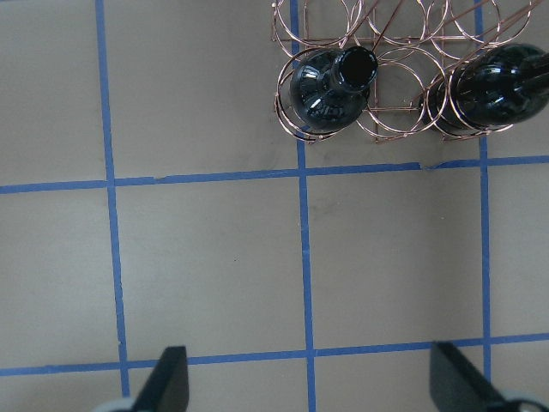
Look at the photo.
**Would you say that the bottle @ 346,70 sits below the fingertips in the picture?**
No.

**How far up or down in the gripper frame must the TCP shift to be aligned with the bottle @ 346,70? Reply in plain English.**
Just 5.2 in up.

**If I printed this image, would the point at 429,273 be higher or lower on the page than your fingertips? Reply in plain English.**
In the image, the point at 429,273 appears higher than the fingertips.

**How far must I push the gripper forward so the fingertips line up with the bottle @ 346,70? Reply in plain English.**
Roughly 4.4 in.

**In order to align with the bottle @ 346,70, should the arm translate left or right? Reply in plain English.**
Looks like right.

